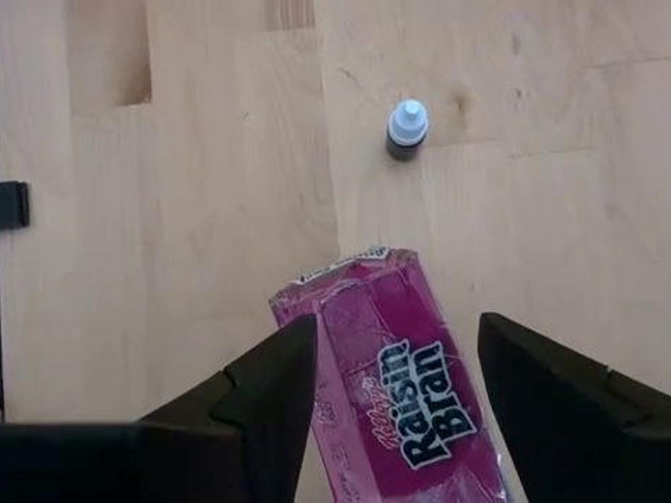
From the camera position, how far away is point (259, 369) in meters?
0.075

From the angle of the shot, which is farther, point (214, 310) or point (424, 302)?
point (214, 310)

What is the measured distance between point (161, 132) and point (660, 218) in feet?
0.890

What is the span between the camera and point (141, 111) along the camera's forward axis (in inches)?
9.89

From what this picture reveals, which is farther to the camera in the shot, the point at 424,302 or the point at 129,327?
the point at 129,327

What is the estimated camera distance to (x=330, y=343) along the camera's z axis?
0.116 metres

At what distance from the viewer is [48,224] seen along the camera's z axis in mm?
247

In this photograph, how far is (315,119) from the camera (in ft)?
0.808

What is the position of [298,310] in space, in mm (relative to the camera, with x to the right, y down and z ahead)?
(-10, 16, 122)

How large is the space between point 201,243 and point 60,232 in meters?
0.077

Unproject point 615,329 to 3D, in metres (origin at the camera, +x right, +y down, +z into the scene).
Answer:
(0.145, 0.040, 0.227)

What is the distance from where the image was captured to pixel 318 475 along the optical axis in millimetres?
228

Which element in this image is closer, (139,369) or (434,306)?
(434,306)

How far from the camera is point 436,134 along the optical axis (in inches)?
9.52

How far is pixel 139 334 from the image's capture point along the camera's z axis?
0.240m

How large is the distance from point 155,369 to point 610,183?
0.259 m

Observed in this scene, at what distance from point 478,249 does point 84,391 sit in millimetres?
218
